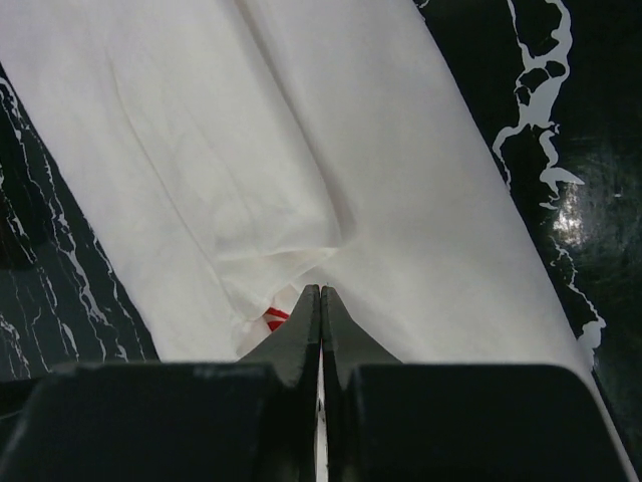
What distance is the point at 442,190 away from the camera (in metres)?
0.15

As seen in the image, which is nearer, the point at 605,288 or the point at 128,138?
the point at 605,288

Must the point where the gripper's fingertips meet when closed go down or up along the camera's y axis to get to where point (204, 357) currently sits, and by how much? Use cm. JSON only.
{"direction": "down", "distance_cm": 4.9}

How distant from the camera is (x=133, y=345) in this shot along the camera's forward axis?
0.29 m

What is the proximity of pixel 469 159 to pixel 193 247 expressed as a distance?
0.15 metres

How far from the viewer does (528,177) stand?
5.64 inches

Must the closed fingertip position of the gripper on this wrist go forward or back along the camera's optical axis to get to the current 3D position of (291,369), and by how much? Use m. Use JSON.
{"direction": "back", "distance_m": 0.073}

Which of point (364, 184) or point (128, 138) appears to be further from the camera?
point (128, 138)

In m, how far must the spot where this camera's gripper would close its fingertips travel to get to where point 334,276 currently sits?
0.04

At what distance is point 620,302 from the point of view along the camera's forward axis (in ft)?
0.46

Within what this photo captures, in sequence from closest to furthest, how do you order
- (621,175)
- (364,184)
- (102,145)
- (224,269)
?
(621,175)
(364,184)
(224,269)
(102,145)

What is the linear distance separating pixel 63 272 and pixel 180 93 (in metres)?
0.21

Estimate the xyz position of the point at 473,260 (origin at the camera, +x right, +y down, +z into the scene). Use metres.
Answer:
(0.058, 0.006, 0.153)

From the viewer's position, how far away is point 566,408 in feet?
0.10

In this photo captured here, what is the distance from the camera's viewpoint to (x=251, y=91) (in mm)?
172

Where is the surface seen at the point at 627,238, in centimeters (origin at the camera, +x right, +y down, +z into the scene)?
(10.5, -0.2, 13.5)

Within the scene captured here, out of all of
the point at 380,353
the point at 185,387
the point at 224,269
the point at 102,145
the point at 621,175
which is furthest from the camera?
the point at 102,145

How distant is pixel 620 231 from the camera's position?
0.444 ft

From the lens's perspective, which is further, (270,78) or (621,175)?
(270,78)

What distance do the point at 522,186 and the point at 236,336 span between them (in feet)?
0.50

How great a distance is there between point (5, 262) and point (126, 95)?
24.9 centimetres

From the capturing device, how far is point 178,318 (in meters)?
0.24

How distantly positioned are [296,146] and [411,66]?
0.187ft

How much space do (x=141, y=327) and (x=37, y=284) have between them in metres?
0.13

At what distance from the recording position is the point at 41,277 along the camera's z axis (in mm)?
328

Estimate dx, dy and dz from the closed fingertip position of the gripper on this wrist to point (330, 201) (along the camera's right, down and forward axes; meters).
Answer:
(0.004, -0.039, 0.024)

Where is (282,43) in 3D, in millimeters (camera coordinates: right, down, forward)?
(-18, -84, 162)
